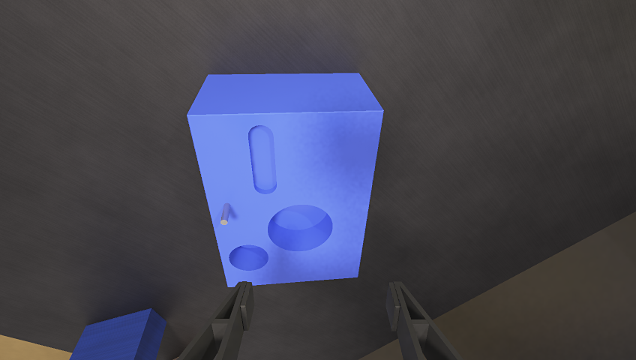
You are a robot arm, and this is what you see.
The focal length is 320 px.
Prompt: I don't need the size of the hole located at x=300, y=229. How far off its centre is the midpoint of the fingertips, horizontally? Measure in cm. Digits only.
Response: 3.3

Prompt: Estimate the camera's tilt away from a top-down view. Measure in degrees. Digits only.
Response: 37

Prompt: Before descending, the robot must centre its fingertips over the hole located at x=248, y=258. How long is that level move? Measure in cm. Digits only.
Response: 7.5

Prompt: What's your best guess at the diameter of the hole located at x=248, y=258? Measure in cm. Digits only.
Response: 3.0

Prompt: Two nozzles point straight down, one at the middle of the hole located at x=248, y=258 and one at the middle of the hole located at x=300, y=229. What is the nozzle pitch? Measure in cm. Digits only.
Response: 4.8

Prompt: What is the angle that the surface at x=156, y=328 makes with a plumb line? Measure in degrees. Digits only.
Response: 0

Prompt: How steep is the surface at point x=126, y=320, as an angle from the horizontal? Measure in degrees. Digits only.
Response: 90

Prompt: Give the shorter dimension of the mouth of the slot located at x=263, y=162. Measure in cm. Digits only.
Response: 1.4

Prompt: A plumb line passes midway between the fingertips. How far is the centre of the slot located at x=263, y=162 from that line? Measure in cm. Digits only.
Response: 3.7

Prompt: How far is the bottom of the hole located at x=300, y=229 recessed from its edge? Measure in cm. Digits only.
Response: 2.3

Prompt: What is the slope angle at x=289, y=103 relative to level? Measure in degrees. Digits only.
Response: 90

